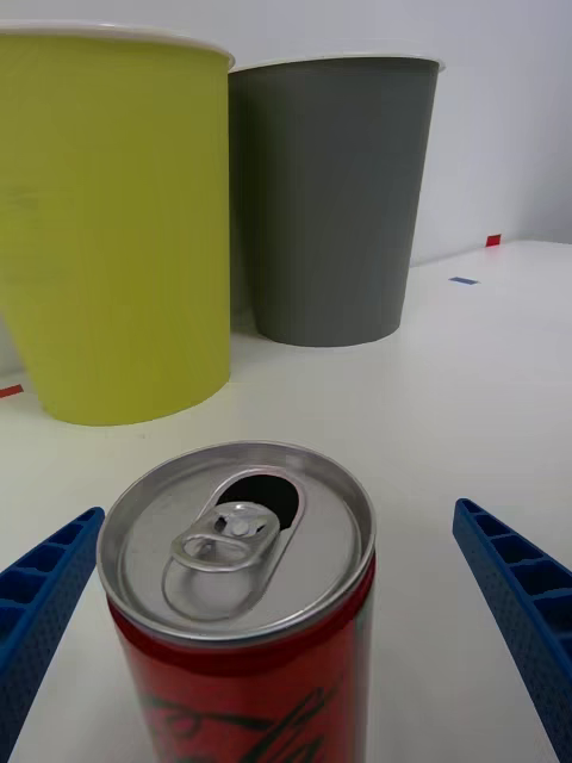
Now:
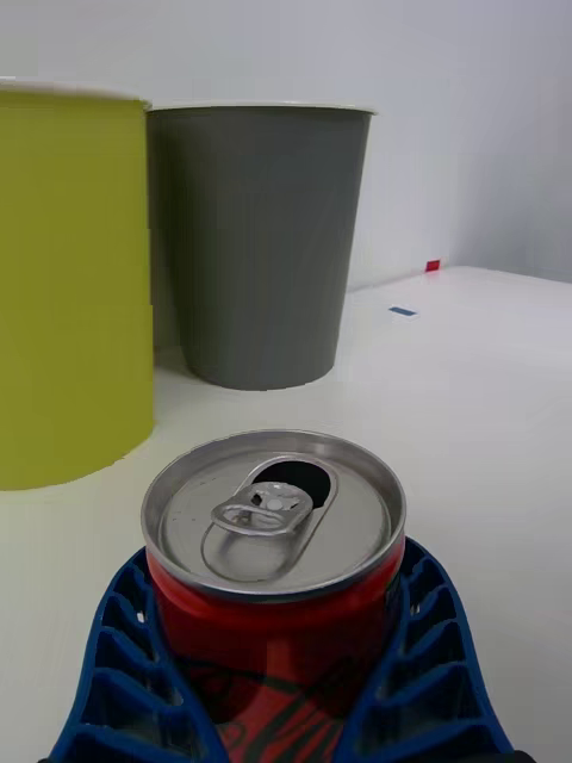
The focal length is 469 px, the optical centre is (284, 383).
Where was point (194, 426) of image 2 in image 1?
[265, 378]
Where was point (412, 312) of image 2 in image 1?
[474, 282]
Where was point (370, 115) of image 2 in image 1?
[437, 66]
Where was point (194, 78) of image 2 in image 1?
[262, 49]
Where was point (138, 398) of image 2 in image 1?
[215, 347]
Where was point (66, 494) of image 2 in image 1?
[151, 431]
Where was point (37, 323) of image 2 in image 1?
[131, 265]
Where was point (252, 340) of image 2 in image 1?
[319, 297]
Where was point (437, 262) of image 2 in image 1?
[498, 237]
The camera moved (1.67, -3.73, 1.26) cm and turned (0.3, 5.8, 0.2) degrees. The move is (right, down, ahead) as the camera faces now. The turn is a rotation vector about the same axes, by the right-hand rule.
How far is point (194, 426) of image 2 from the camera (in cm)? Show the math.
Same point in image 1: (265, 378)
Lens distortion: small
With the camera's turn undone = (265, 378) rotated by (-0.3, -5.8, -0.2) degrees = (217, 381)
Parallax in y = 381 - 426 = -45 px
Pixels from centre = 381 - 383 = -2 px
Depth = (focal length × move down - pixels from centre × move ahead) / parallax = (469 × (-3.73) - (-2) × 1.26) / (-45) = (-1749.37 - (-2.52)) / (-45) = -1746.85 / (-45) = 38.8 cm
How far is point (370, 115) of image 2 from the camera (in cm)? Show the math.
Same point in image 1: (437, 66)
Lens distortion: small
With the camera's turn undone = (437, 66) rotated by (-0.3, -5.8, -0.2) degrees = (384, 78)
Parallax in y = 78 - 115 = -37 px
Pixels from centre = 78 - 383 = -305 px
Depth = (focal length × move down - pixels from centre × move ahead) / parallax = (469 × (-3.73) - (-305) × 1.26) / (-37) = (-1749.37 - (-384.3)) / (-37) = -1365.07 / (-37) = 36.9 cm
